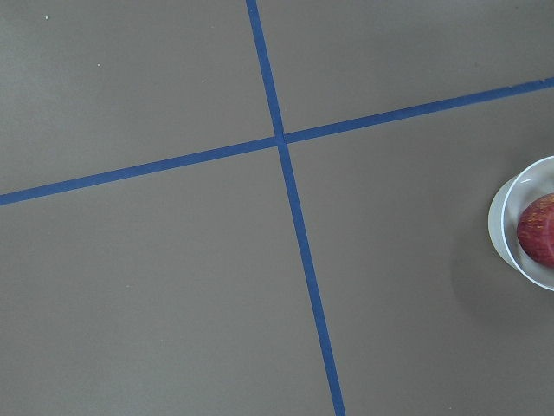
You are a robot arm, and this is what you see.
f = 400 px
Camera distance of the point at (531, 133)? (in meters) 0.390 m
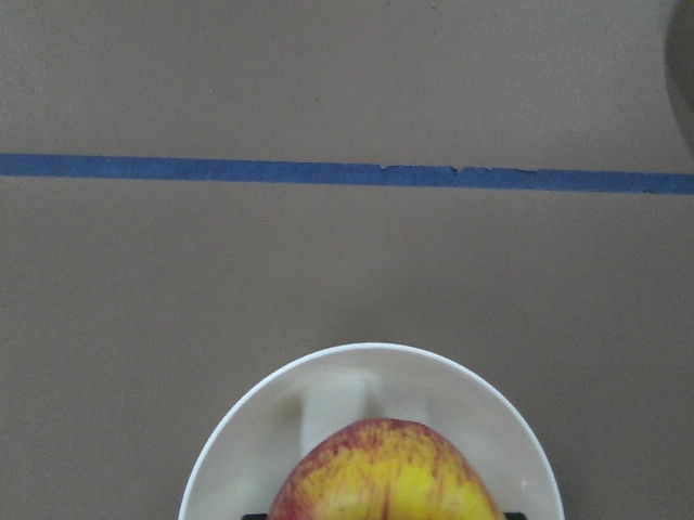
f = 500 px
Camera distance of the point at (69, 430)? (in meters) 0.193 m
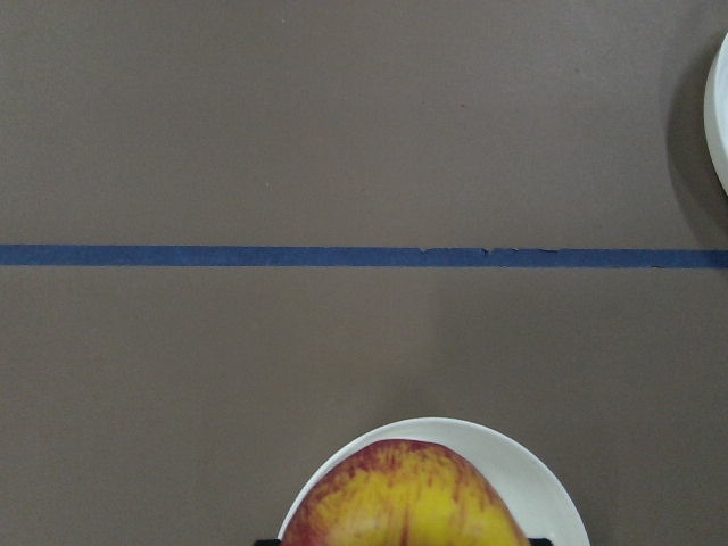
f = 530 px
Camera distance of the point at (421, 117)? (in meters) 0.268 m
